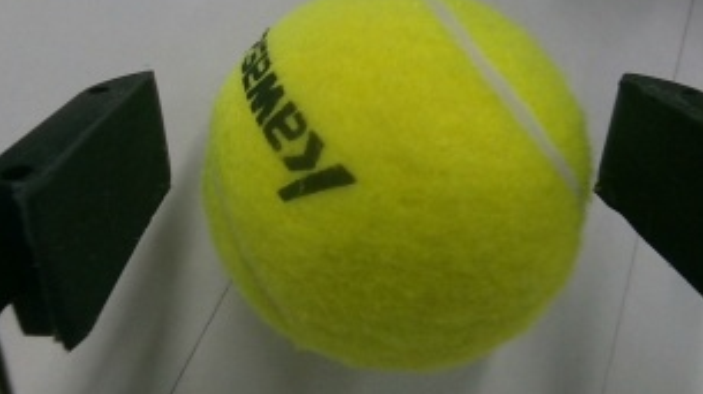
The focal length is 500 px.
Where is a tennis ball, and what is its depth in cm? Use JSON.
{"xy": [397, 164], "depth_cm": 5.9}
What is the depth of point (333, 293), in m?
0.063
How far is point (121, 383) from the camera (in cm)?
10.0
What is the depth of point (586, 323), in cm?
12.5
